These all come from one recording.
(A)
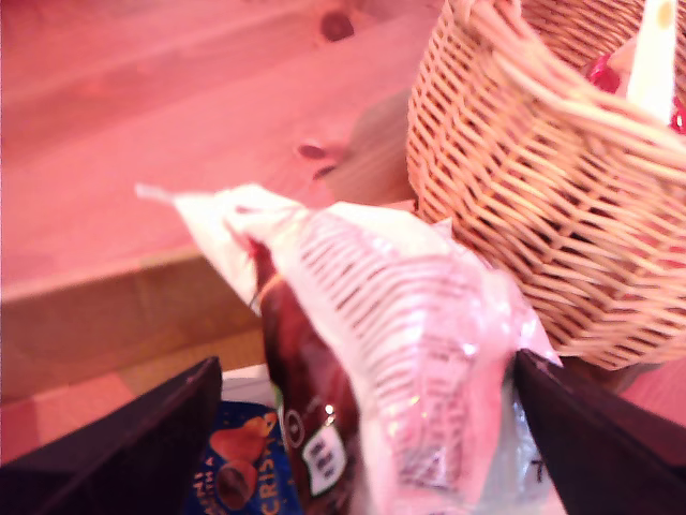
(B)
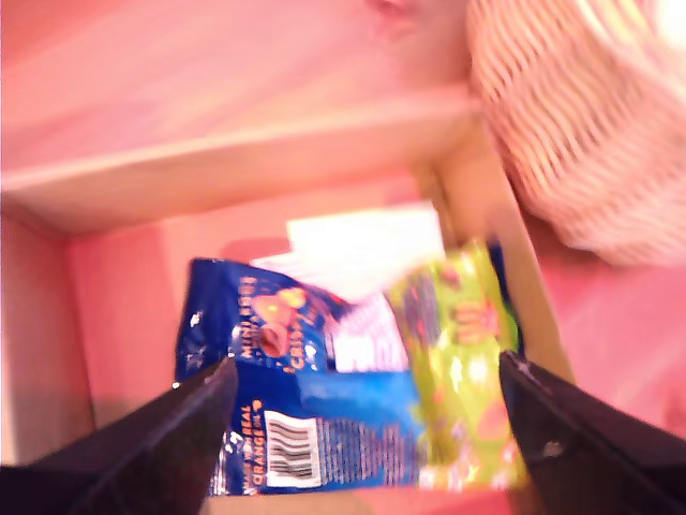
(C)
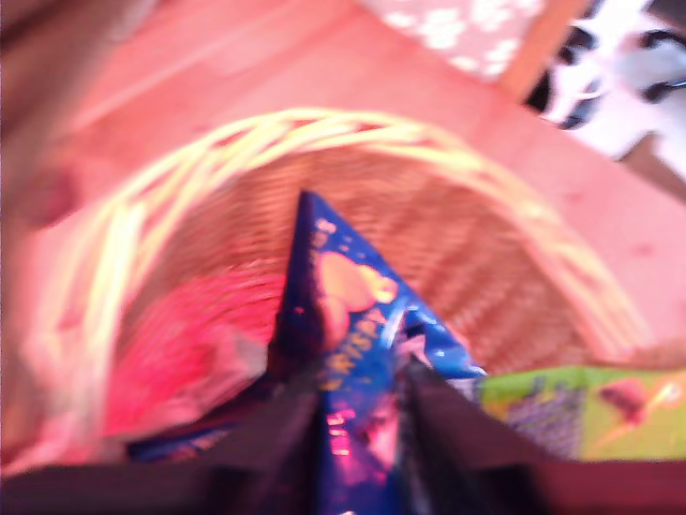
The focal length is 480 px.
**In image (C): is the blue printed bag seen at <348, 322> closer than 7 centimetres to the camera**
nope

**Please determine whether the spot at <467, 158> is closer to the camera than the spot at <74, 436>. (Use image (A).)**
nope

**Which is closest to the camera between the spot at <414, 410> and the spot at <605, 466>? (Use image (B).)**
the spot at <605, 466>

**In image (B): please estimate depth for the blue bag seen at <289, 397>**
20.3 centimetres

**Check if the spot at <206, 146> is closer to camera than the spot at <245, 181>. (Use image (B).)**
yep

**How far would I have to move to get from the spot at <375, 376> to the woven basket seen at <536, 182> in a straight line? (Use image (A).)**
10.3 centimetres

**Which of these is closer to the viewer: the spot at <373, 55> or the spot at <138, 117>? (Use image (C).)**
the spot at <138, 117>

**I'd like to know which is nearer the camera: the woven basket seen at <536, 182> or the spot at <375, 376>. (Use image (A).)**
the spot at <375, 376>

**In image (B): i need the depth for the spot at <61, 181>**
19.3 centimetres

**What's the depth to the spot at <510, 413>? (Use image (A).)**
12.1 centimetres

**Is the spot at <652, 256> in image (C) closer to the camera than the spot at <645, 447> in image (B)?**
nope

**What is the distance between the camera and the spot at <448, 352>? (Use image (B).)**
19.8 centimetres

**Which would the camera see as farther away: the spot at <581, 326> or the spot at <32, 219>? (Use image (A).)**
the spot at <32, 219>

